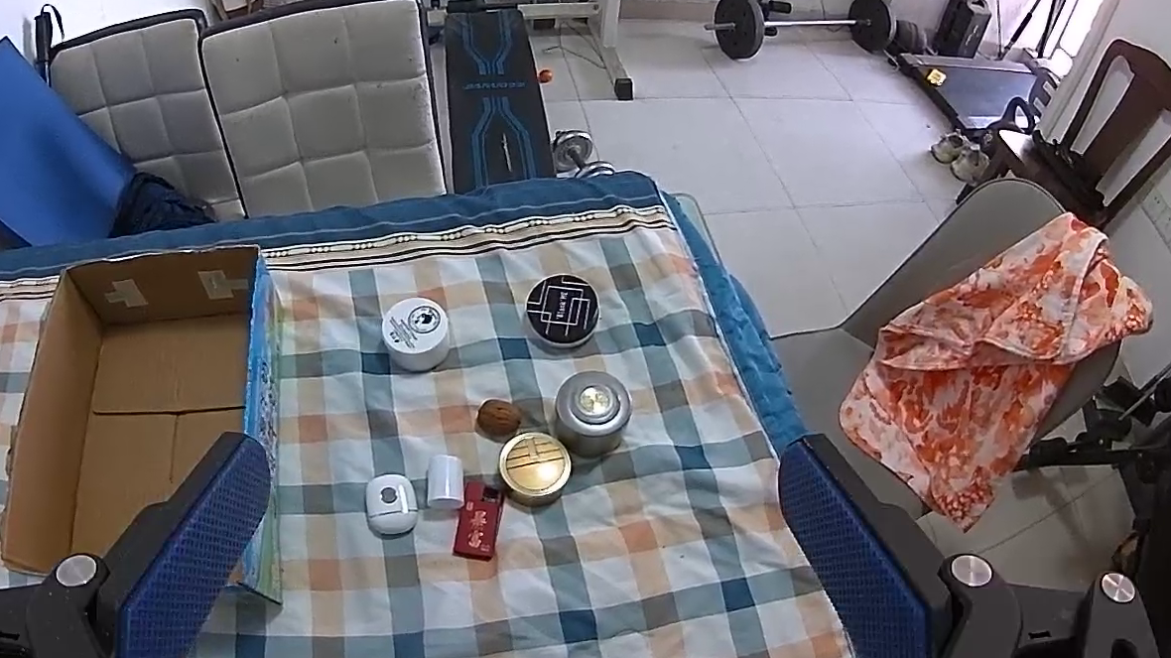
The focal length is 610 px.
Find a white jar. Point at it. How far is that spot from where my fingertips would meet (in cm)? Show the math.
Where the fingertips would meet: pixel (528, 431), depth ~ 12.9 cm
White jar: pixel (417, 335), depth ~ 61.6 cm
Forward = object depth - fingertip depth = 61.6 - 12.9 = 48.7 cm
Right of the fingertips ~ -10.9 cm
Down from the fingertips ~ 3.8 cm
Distance = sqrt(forward**2 + right**2 + down**2) = sqrt(48.7**2 + (-10.9)**2 + 3.8**2) = 50.0 cm
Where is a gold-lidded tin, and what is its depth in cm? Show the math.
Pixel: (536, 467)
Opposite edges: (498, 468), (572, 468)
Apparent span = 572 - 498 = 74 px
Actual span ~ 6.7 cm
Distance from the camera = focal length * actual span / apparent span = 610 * 6.7 / 74 = 55.2 cm
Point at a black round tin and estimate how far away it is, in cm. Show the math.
Pixel: (561, 314)
Opposite edges: (562, 274), (562, 348)
Apparent span = 348 - 274 = 74 px
Actual span ~ 8.2 cm
Distance from the camera = focal length * actual span / apparent span = 610 * 8.2 / 74 = 67.6 cm
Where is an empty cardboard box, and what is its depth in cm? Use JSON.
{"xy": [132, 423], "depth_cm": 55.7}
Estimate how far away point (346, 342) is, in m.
0.640
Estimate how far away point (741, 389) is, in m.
0.599
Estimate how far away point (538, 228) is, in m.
0.729
